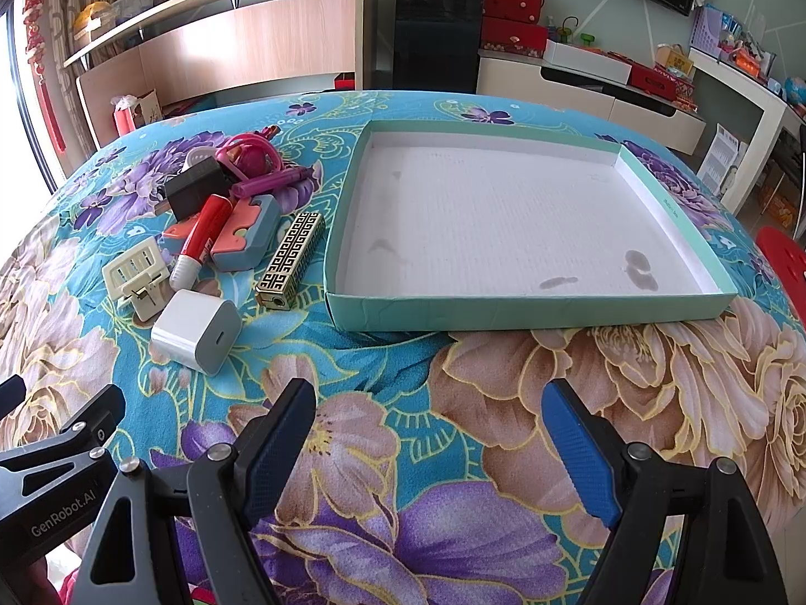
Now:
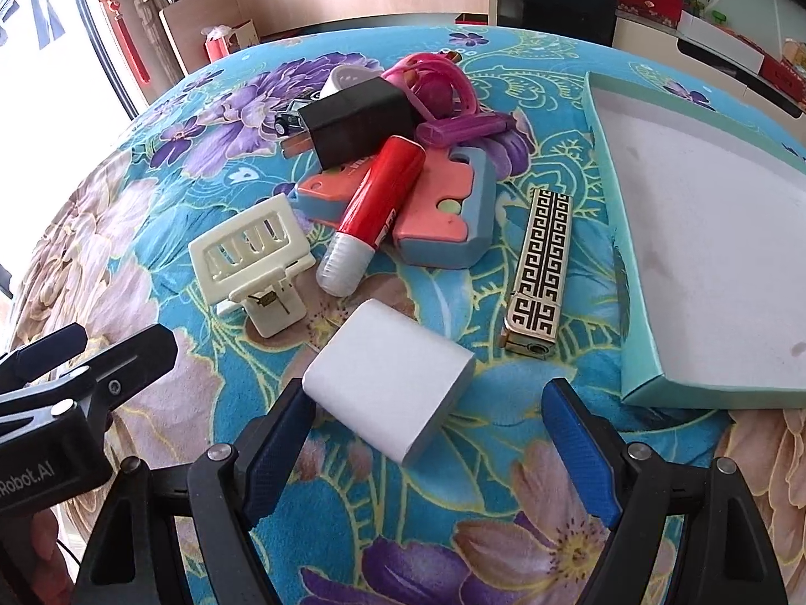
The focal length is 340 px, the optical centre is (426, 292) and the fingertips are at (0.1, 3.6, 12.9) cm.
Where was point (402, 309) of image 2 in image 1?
[213, 295]
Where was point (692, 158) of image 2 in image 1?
[461, 166]
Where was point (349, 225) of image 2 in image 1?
[185, 250]
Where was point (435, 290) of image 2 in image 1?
[233, 283]
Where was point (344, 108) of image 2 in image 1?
[187, 180]
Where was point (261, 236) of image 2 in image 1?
[141, 261]
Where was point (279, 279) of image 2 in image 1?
[148, 282]
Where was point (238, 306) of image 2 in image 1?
[128, 303]
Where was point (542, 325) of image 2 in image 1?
[276, 285]
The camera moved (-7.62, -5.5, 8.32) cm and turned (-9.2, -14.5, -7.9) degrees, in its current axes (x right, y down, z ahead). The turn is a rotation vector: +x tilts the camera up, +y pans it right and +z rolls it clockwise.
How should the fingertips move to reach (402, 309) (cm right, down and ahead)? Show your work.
Match in image 1: (213, 295)
Lens distortion: large, but it has little effect on this depth
With the camera's turn undone = (213, 295) rotated by (9.2, 14.5, 7.9) degrees = (321, 222)
Shift in y = 222 - 309 = -87 px
Pixels from centre = 222 - 292 = -70 px
Depth = (focal length * move down - pixels from centre * move ahead) / shift = (340 * (-5.5) - (-70) * 8.32) / (-87) = (-1870 - (-582.4)) / (-87) = -1287.6 / (-87) = 14.8 cm
Right of the camera = (x - centre x) * depth / focal length = (402 - 426) * 14.8 / 340 = -1.0 cm
Down from the camera = (y - centre y) * depth / focal length = (309 - 292) * 14.8 / 340 = 0.7 cm
From the fingertips = (right, down, depth) - fingertips = (-1.0, 0.7, 14.8) - (0.1, 3.6, 12.9) = (-1.1, -2.9, 1.9) cm
If I closed now, would that point be between the fingertips? no
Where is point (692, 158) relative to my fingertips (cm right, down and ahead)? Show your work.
Match in image 1: (461, 166)
Lens distortion: too large to triangulate
Depth: about 18.2 cm
Right of the camera: about 20.1 cm
Down from the camera: about -10.2 cm
From the fingertips = (right, down, depth) - fingertips = (20.1, -10.2, 18.2) - (0.1, 3.6, 12.9) = (20.0, -13.8, 5.3) cm
If I closed now, would that point be between the fingertips? no
